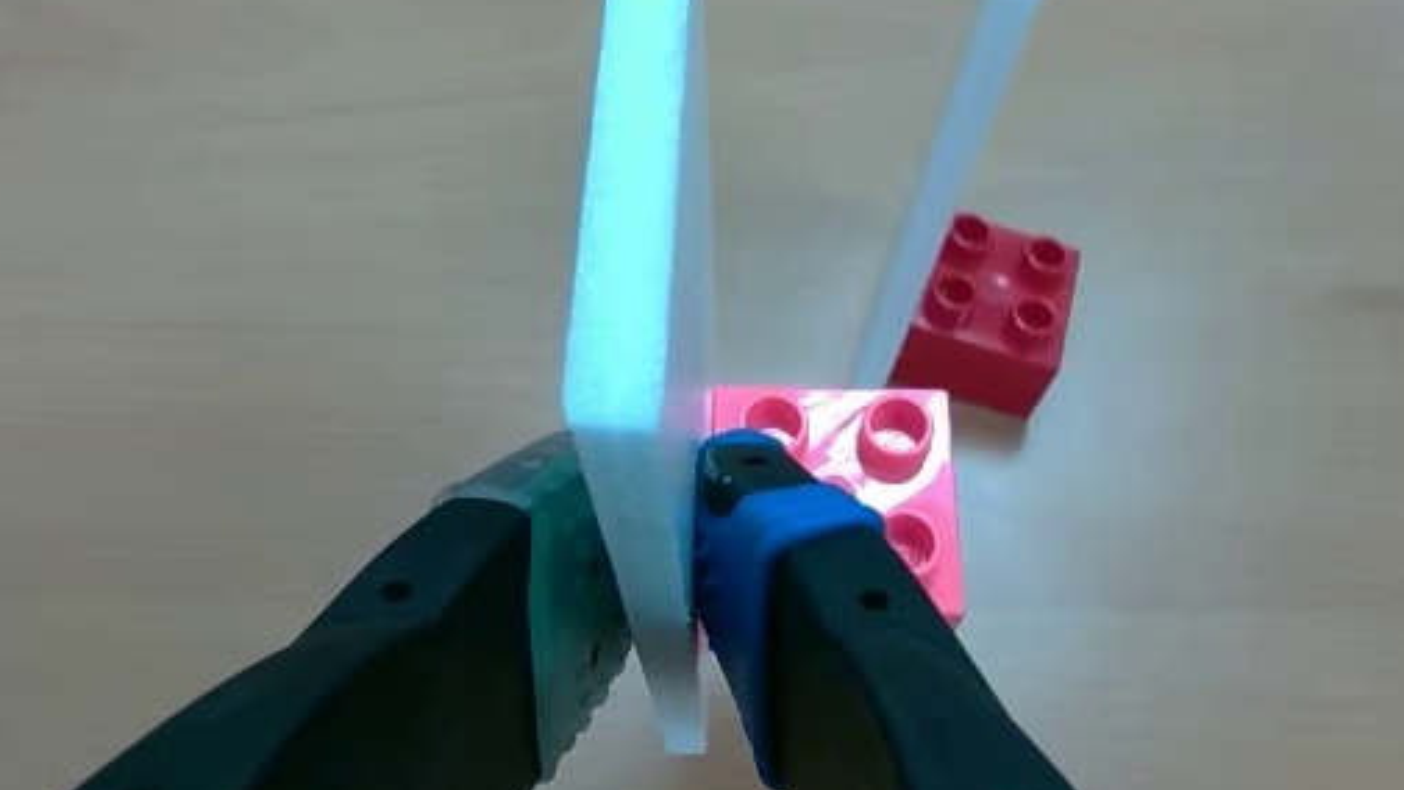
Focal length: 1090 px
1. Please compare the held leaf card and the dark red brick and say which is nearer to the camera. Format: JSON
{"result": "held leaf card"}
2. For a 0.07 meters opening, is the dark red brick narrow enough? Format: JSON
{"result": true}
